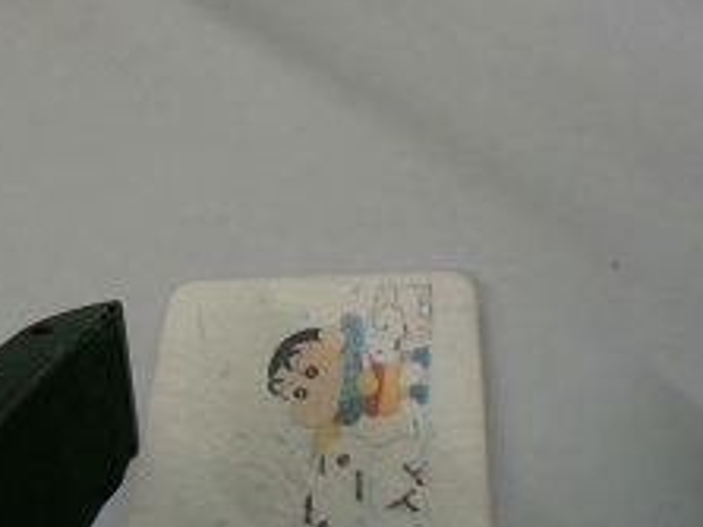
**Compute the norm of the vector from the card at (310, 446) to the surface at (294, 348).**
The Euclidean distance from the card at (310, 446) to the surface at (294, 348) measures 0.7 inches.

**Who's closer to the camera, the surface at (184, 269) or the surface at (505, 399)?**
In this photo, of the surface at (184, 269) and the surface at (505, 399), the one closer to the camera is the surface at (505, 399).

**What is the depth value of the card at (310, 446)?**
Measured from the camera, the card at (310, 446) is 4.5 inches away.

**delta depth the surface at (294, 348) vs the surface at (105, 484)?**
In this image, the surface at (294, 348) is behind the surface at (105, 484) by roughly 1.6 inches.

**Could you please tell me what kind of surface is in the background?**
A plain, pale grey surface

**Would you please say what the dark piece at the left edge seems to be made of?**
It seems to be made of black plastic.

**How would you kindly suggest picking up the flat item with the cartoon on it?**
Gently, by its edges

